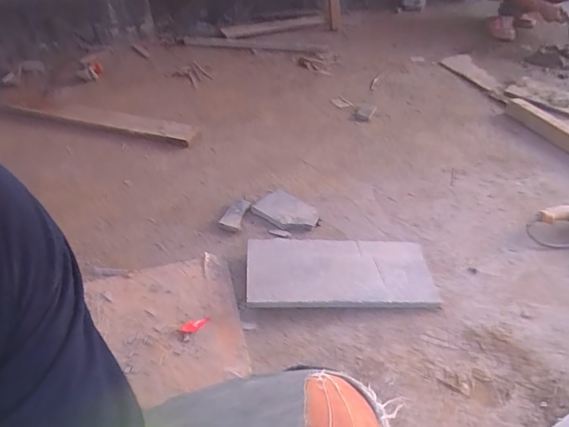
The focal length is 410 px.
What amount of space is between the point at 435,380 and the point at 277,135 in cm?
105.1

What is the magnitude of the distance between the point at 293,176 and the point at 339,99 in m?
0.56

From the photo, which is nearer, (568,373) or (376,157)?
(568,373)

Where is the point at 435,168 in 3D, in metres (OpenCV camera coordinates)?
(0.490, -0.146, 1.332)

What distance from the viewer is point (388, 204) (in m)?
1.23

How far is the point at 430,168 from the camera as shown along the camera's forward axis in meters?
1.34

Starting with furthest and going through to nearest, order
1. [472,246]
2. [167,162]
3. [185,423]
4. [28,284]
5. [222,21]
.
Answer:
1. [222,21]
2. [167,162]
3. [472,246]
4. [185,423]
5. [28,284]

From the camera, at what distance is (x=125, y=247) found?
106.7 cm

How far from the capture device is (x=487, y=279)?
103.3cm

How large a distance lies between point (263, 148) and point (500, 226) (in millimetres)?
782

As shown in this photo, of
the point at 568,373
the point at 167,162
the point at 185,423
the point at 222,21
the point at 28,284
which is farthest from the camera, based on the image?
the point at 222,21

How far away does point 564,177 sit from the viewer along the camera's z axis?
1296mm

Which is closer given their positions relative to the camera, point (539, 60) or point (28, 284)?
point (28, 284)

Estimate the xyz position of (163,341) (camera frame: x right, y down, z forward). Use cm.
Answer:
(-25.6, 27.1, 86.3)

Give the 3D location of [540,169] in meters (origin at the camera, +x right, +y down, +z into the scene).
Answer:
(0.838, -0.145, 1.343)

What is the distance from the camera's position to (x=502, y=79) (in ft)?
5.94

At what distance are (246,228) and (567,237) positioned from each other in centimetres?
87.6

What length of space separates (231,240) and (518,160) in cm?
102.3

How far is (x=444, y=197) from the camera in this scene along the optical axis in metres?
1.27

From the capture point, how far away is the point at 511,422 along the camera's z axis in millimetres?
768

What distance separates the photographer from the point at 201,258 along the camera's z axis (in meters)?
1.04

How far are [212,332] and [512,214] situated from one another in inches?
36.82

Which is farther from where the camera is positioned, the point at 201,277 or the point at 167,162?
the point at 167,162
